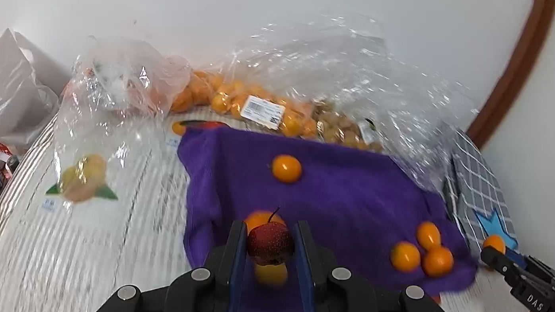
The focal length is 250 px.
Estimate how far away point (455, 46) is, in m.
0.384
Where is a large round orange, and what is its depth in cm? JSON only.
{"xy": [404, 254], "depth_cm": 22.0}
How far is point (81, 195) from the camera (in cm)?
19.1
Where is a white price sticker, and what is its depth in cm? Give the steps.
Position in the image: (265, 112)
Endpoints: (244, 105), (281, 119)
Apparent size = √((281 − 244)² + (119 − 105)²) = 40 px
True size ≈ 5.9 cm
Distance from the camera = focal length × true size ÷ apparent size = 250 × 5.9 ÷ 40 = 36.9 cm
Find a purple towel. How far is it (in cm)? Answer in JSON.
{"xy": [358, 202], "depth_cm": 29.6}
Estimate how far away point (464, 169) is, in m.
0.380
